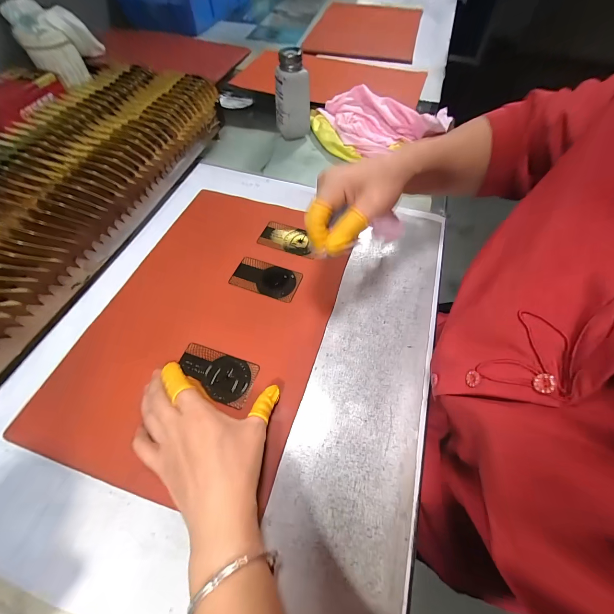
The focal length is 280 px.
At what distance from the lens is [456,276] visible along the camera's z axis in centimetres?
127.7

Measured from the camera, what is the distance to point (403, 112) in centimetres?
52.6

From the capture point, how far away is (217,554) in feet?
0.557

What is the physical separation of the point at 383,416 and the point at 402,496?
6.7 centimetres

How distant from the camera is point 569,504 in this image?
0.132m

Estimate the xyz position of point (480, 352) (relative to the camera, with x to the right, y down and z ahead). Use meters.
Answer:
(0.134, 0.036, 0.216)

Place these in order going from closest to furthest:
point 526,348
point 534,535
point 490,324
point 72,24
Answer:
point 534,535, point 526,348, point 490,324, point 72,24

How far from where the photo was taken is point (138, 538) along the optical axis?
0.757 ft

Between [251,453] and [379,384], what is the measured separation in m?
0.150

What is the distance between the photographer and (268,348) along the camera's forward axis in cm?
31.0

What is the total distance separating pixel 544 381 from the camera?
17.4 cm

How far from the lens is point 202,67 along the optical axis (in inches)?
30.51

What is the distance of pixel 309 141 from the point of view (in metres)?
0.551

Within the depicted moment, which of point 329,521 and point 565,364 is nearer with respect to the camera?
point 565,364

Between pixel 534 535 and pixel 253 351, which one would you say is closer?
pixel 534 535

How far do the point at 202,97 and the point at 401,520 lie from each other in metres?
0.619

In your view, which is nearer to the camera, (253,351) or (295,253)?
(253,351)

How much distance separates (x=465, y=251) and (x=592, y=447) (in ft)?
4.370

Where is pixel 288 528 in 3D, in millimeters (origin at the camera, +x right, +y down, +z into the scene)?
(-16, 187, 235)

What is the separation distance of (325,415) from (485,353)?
156 millimetres

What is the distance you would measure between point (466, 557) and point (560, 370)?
275mm

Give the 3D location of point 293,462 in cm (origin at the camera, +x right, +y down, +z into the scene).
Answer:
(-1.3, 14.5, 26.2)

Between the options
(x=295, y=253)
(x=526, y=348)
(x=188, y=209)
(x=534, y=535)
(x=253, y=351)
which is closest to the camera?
(x=534, y=535)
